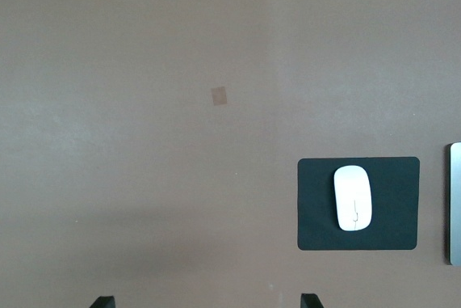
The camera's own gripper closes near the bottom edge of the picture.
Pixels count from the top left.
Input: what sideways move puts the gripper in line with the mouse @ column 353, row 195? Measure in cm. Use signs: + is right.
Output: 21.8
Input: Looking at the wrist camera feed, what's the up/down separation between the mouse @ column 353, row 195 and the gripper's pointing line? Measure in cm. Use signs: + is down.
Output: -0.8
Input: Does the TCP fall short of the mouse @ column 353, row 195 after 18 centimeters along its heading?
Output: Yes
